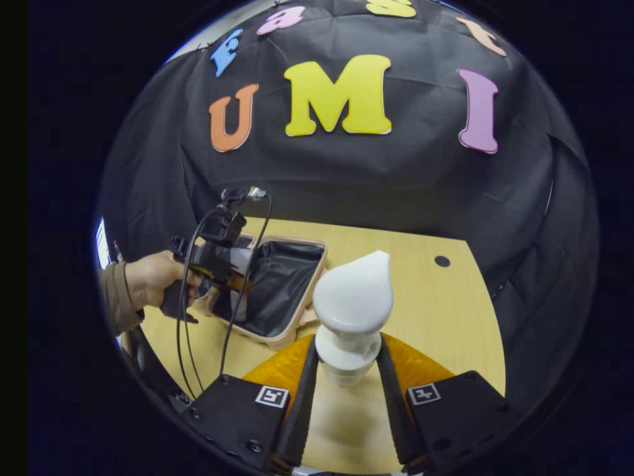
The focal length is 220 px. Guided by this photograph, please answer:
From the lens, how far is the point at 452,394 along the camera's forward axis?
0.050 m

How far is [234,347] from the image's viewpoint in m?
0.413

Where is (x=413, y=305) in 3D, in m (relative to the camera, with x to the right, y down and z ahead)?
(0.234, 0.182, 0.466)

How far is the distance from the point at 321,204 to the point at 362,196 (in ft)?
0.542

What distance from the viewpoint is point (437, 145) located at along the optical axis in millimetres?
555

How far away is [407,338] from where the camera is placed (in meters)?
0.386

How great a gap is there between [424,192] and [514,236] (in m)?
0.471

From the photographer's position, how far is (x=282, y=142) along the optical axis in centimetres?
72.7

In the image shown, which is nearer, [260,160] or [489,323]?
[489,323]

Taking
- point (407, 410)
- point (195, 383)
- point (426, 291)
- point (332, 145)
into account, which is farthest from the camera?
point (332, 145)

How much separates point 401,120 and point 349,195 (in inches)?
14.05

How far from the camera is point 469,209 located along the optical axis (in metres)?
0.642

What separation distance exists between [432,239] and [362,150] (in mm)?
429

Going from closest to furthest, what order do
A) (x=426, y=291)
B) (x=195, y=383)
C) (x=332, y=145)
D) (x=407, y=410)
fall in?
(x=407, y=410) < (x=195, y=383) < (x=426, y=291) < (x=332, y=145)

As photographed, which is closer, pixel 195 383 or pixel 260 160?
pixel 195 383

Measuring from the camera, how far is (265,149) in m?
0.765

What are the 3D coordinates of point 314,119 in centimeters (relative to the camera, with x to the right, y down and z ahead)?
(-2.0, -46.1, 64.1)

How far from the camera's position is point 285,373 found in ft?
0.286

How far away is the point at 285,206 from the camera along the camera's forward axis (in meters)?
0.880

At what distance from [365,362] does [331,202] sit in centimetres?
74.5

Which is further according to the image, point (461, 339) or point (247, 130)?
point (247, 130)

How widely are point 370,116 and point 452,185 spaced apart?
1.233ft

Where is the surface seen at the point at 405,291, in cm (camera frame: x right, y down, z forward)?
(22.8, 15.3, 51.1)
